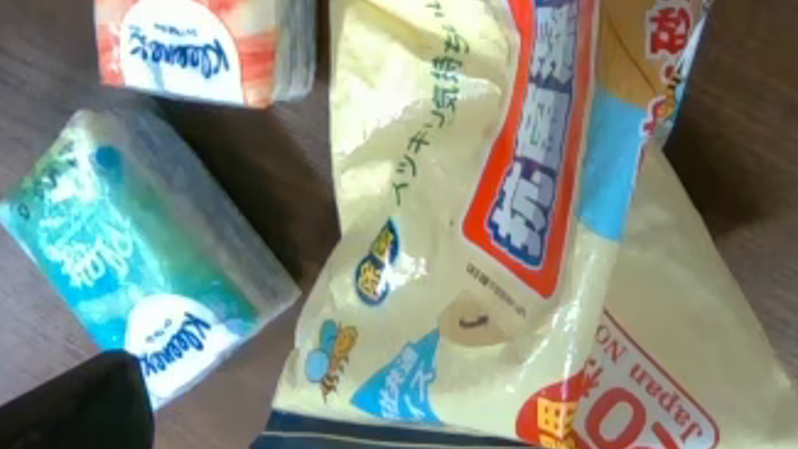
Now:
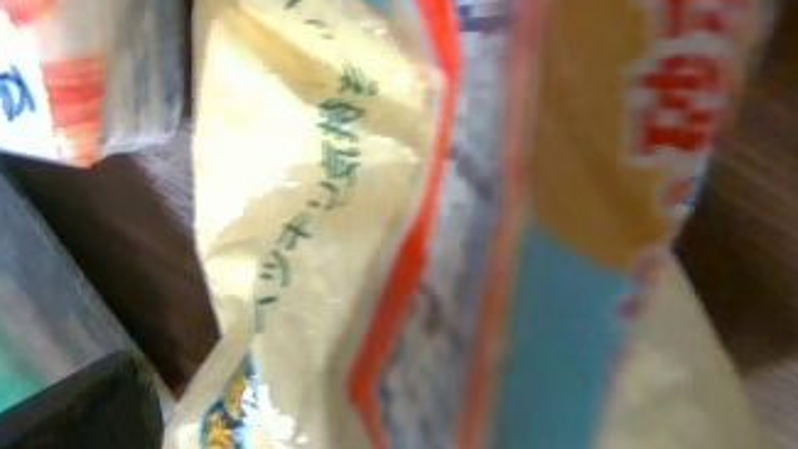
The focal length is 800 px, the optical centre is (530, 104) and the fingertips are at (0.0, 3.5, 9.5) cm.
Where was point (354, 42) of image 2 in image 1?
[459, 18]
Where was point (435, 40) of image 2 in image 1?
[517, 14]
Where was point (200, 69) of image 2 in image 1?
[336, 42]
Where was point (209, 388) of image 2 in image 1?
[356, 251]
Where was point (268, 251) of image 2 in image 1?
[400, 155]
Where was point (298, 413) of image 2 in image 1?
[428, 252]
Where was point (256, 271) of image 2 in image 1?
[392, 169]
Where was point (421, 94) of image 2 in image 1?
[504, 49]
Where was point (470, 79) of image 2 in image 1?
[543, 35]
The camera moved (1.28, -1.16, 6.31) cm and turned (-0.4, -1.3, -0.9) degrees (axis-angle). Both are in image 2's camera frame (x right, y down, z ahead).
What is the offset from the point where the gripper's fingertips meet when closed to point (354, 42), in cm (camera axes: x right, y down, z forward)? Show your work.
In image 1: (459, 18)
Lens distortion: small
Corrected for the turn = (459, 18) rotated by (0.4, 1.3, 0.9) degrees = (479, 12)
Disparity in x = 479 - 354 = 125 px
Pixels from centre = 479 - 530 = -51 px
Depth = (focal length · move right - pixels from centre · move ahead) / disparity = (800 · 1.28 - (-51) · 6.31) / 125 = (1024 - (-321.81)) / 125 = 1345.81 / 125 = 10.8 cm
Right of the camera = (x - centre x) · depth / focal length = (354 - 530) · 10.8 / 800 = -2.4 cm
Down from the camera = (y - centre y) · depth / focal length = (42 - 104) · 10.8 / 800 = -0.8 cm
Offset = (right, down, depth) - fingertips = (-2.4, -0.8, 10.8) - (0.0, 3.5, 9.5) = (-2.4, -4.3, 1.3) cm
If I closed now, would that point be between the fingertips? no
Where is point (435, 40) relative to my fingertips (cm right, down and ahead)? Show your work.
In image 1: (517, 14)
Lens distortion: small
Corrected for the turn = (517, 14) rotated by (0.4, 1.3, 0.9) degrees = (537, 8)
Disparity in x = 537 - 435 = 102 px
Pixels from centre = 537 - 530 = 7 px
Depth = (focal length · move right - pixels from centre · move ahead) / disparity = (800 · 1.28 - 7 · 6.31) / 102 = (1024 - 44.17) / 102 = 979.83 / 102 = 9.6 cm
Right of the camera = (x - centre x) · depth / focal length = (435 - 530) · 9.6 / 800 = -1.1 cm
Down from the camera = (y - centre y) · depth / focal length = (40 - 104) · 9.6 / 800 = -0.8 cm
Offset = (right, down, depth) - fingertips = (-1.1, -0.8, 9.6) - (0.0, 3.5, 9.5) = (-1.1, -4.3, 0.1) cm
If I closed now, would that point be between the fingertips? no
